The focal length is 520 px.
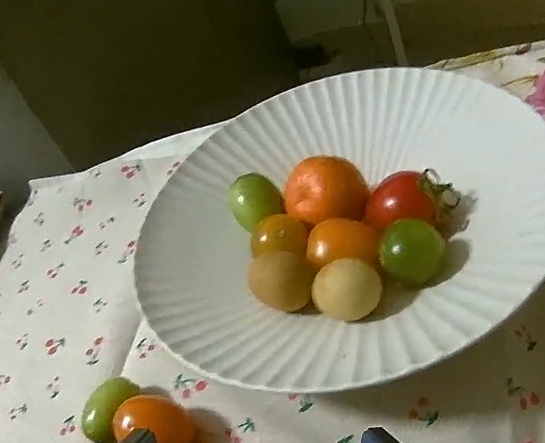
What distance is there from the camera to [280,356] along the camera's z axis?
0.192 m

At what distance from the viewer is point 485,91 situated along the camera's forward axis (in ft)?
0.830

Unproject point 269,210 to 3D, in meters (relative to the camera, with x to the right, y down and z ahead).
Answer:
(-0.001, -0.005, 0.256)

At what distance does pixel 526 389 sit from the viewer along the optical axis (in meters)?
0.178

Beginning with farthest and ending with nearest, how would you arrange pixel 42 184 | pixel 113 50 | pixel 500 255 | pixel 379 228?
pixel 113 50 → pixel 42 184 → pixel 379 228 → pixel 500 255

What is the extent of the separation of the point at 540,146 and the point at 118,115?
0.392 meters

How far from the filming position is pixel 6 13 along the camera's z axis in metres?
0.363

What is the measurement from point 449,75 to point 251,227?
142mm

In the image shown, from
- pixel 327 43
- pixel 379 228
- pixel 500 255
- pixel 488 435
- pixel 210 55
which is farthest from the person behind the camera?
pixel 327 43

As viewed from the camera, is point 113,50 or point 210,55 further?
point 210,55

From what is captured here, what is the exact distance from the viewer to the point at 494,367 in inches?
7.47

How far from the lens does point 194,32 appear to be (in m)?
0.657

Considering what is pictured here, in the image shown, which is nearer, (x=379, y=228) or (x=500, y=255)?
(x=500, y=255)

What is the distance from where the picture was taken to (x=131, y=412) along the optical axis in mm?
202

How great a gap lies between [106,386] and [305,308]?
100mm

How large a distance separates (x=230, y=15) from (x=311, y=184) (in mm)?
624

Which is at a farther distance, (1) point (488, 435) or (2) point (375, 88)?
(2) point (375, 88)

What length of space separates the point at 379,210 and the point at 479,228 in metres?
0.046

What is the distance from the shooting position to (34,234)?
397 millimetres

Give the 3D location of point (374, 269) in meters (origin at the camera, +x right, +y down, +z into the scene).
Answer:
(0.043, 0.020, 0.215)

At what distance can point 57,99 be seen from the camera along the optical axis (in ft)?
1.354

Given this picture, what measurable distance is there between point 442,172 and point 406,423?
5.13 inches

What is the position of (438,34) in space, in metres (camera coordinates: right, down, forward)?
(0.393, -0.464, 1.145)
